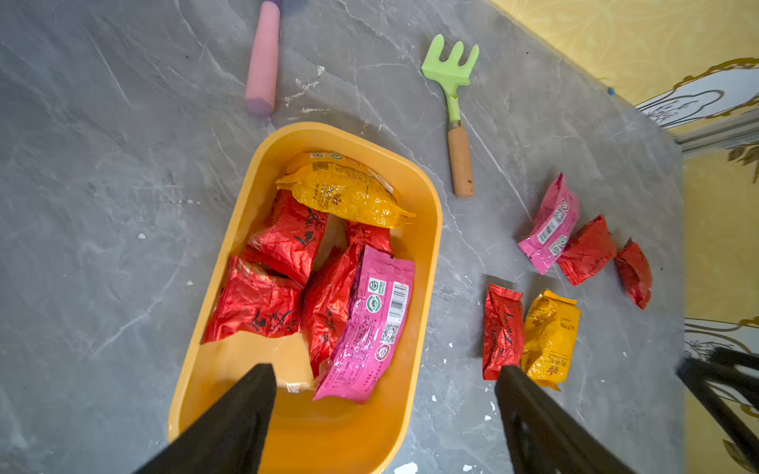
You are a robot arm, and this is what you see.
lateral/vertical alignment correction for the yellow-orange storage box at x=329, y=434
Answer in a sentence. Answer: Translate 0.05 metres to the left and 0.16 metres down.
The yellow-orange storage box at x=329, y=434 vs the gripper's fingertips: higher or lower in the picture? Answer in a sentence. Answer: The yellow-orange storage box at x=329, y=434 is lower in the picture.
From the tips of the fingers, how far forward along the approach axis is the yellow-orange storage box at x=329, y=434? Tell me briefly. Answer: Around 0.07 metres forward.
